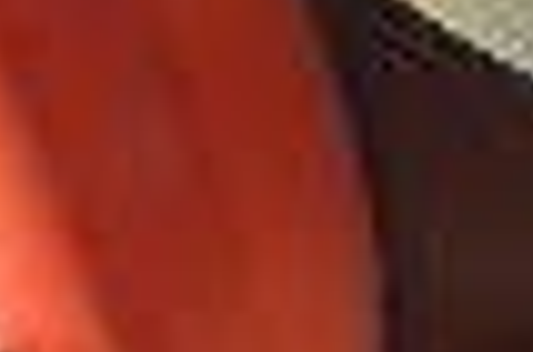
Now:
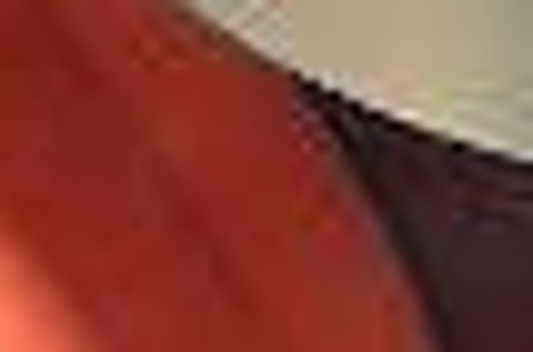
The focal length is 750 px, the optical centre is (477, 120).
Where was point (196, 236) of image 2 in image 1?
[169, 100]
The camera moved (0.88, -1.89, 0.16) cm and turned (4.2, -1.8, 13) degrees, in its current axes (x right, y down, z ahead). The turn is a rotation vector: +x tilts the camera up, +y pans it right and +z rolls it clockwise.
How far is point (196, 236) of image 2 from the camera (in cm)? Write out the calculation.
In image 1: (169, 100)
Lens distortion: too large to triangulate
Estimated depth ≈ 82.6 cm
